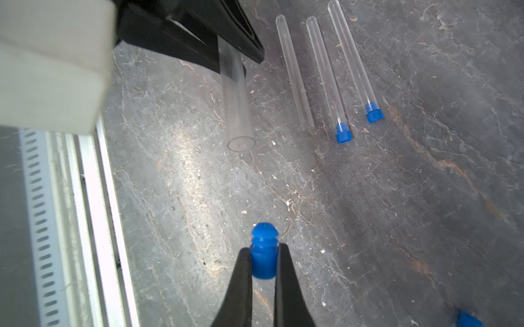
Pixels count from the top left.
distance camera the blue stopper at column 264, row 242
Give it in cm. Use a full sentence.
The range from the camera to the blue stopper at column 264, row 242 is 8.7cm.

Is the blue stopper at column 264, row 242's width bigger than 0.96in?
no

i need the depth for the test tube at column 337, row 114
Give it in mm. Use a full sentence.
Looking through the camera, the test tube at column 337, row 114 is about 222mm away.

